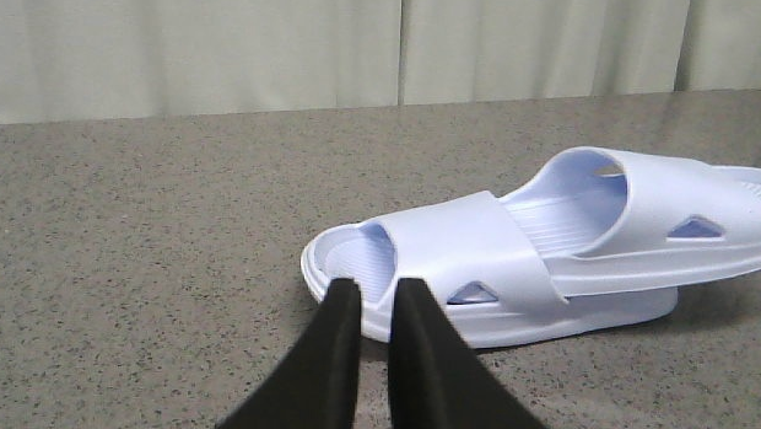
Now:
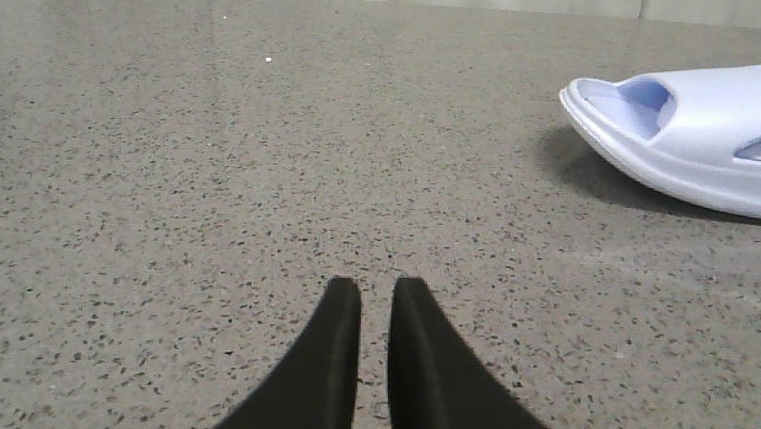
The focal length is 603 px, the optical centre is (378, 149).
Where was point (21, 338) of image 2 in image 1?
out of view
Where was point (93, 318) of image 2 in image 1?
out of view
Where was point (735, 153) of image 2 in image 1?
[448, 301]
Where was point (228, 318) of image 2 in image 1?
out of view
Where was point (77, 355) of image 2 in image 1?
out of view
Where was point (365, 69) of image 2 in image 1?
[121, 224]
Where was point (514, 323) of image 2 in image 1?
out of view
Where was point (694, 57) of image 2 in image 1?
[441, 148]
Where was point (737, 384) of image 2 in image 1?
out of view
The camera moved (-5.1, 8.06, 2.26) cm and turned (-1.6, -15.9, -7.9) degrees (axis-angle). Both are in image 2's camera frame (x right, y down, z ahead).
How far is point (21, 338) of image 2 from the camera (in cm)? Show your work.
Same point in image 1: out of view, so can't triangulate
Depth ≈ 19.6 cm
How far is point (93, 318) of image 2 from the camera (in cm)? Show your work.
Same point in image 1: out of view, so can't triangulate
Depth ≈ 20.6 cm
